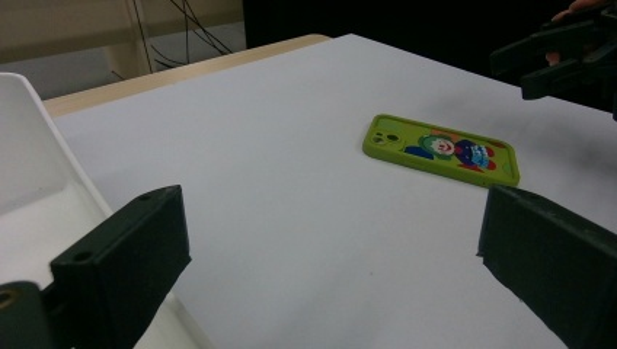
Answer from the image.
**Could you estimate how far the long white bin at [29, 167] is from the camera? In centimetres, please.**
23.9 centimetres

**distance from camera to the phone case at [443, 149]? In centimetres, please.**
33.8 centimetres

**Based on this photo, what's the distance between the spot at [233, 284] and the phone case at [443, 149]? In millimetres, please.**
255 millimetres

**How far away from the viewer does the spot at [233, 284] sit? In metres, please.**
0.207 metres

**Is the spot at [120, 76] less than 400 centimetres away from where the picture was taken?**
yes

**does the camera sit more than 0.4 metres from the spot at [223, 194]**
no

